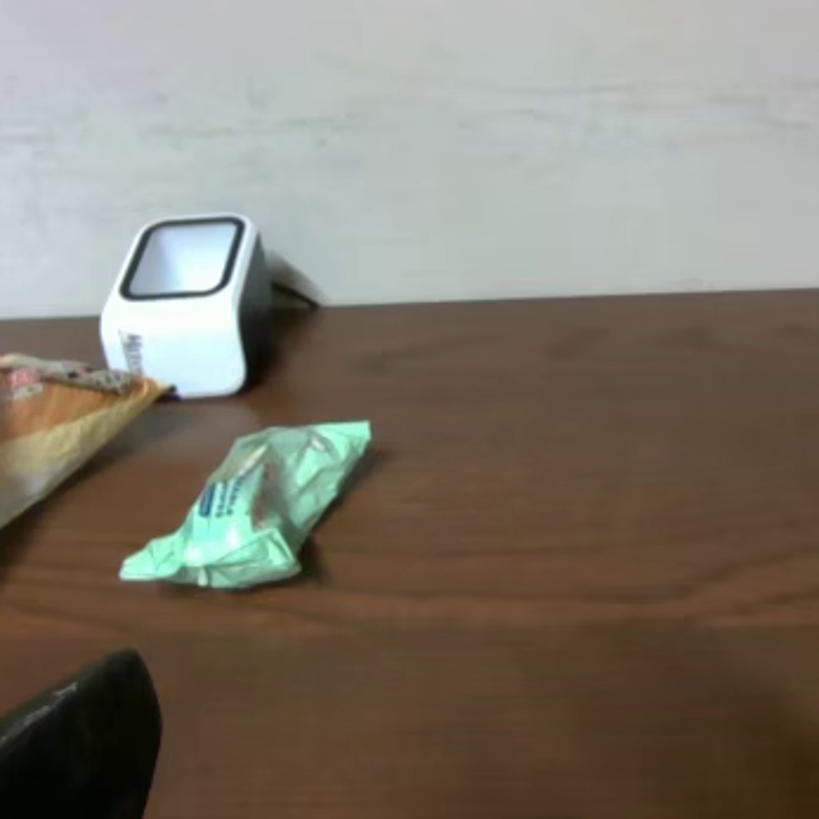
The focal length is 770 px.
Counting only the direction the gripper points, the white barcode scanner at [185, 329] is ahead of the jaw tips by 38 cm.
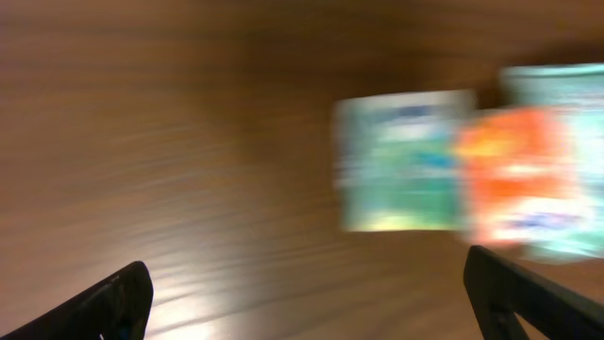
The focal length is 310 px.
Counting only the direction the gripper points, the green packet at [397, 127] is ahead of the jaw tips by 10 cm.
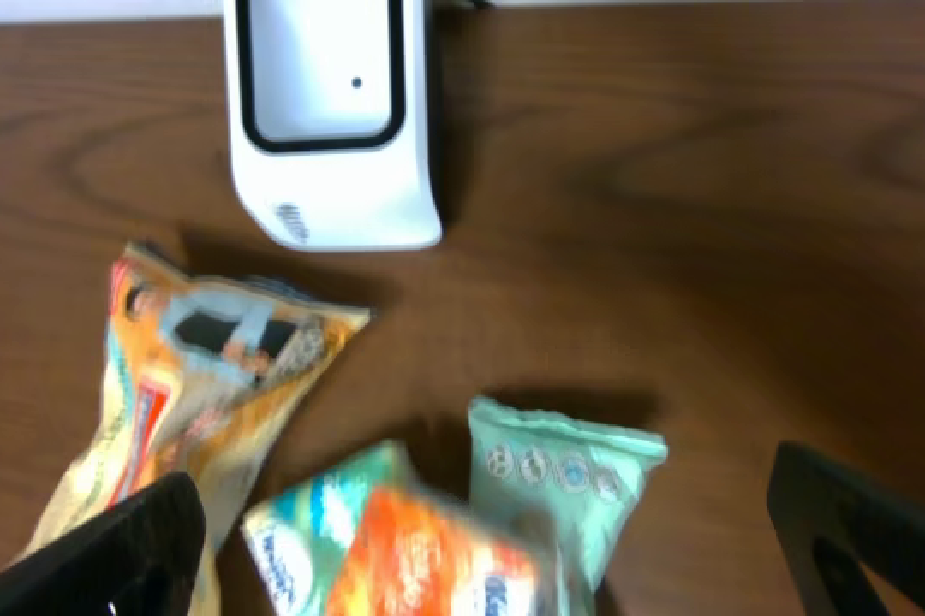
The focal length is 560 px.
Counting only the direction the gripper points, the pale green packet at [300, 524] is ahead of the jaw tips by 10 cm.
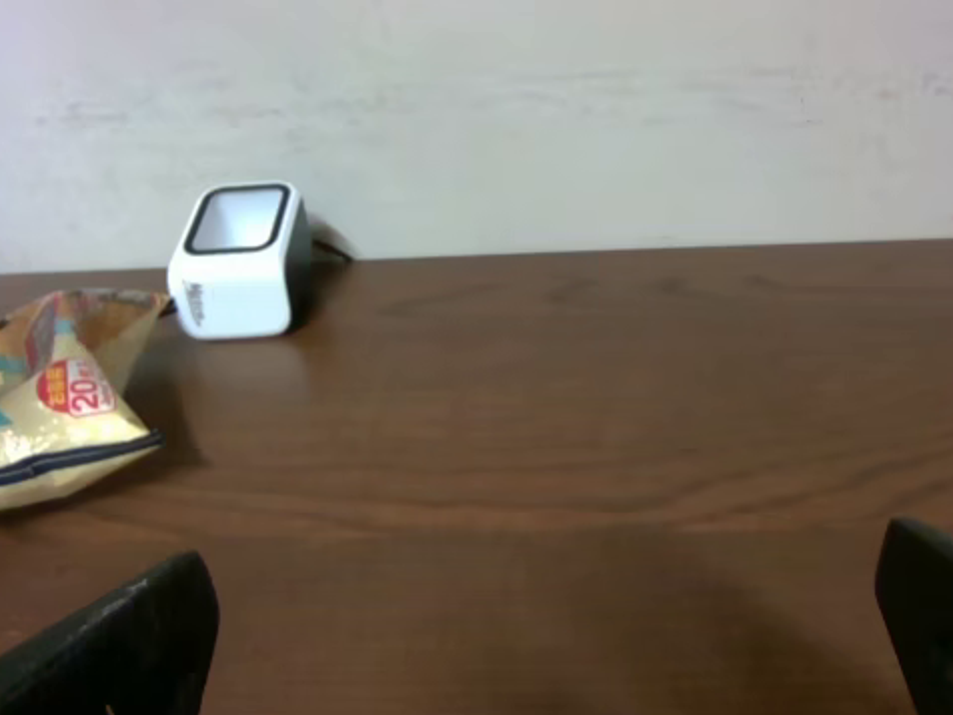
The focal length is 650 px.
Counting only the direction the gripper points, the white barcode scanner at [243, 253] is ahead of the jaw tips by 39 cm.
